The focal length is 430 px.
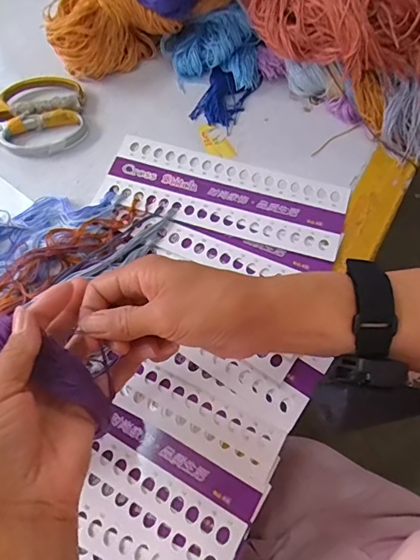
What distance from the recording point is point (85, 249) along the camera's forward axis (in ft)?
1.354

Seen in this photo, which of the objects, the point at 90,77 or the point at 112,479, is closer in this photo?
the point at 112,479

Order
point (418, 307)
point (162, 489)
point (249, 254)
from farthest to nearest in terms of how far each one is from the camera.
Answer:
point (249, 254) > point (162, 489) > point (418, 307)

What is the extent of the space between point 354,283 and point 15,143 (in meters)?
0.382

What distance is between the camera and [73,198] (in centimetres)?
44.0

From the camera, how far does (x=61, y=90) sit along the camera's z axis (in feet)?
1.568

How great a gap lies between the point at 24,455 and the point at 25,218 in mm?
265

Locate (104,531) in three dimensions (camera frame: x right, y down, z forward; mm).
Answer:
(-81, 192, 331)

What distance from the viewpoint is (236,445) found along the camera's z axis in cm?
34.7

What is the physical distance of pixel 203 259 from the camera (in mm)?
410

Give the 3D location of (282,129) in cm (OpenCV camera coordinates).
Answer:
(7.9, -16.4, 47.0)

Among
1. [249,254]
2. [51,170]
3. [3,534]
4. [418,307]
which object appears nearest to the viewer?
[3,534]

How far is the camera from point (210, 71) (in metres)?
0.493

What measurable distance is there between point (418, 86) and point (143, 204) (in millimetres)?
288

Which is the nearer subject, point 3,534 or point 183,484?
point 3,534

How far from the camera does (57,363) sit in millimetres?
283

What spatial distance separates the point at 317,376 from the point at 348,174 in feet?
0.692

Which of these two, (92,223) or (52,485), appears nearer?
(52,485)

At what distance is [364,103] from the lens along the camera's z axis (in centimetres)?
43.5

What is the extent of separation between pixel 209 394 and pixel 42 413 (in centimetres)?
13.9

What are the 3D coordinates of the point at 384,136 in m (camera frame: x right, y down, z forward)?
(0.176, -0.145, 0.438)

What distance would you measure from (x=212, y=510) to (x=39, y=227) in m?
0.302

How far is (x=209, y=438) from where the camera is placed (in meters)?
0.351
